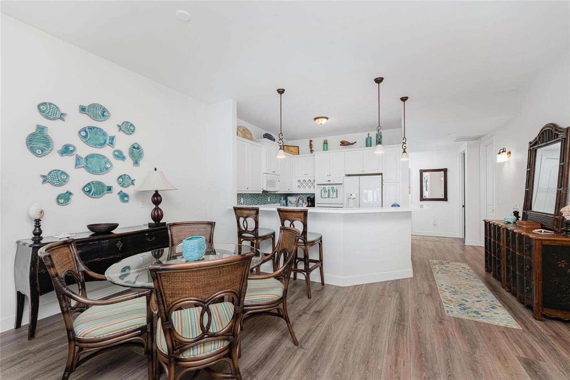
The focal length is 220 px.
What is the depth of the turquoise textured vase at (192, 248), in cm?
196.9
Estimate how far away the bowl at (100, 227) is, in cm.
268.2
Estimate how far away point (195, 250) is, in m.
1.901
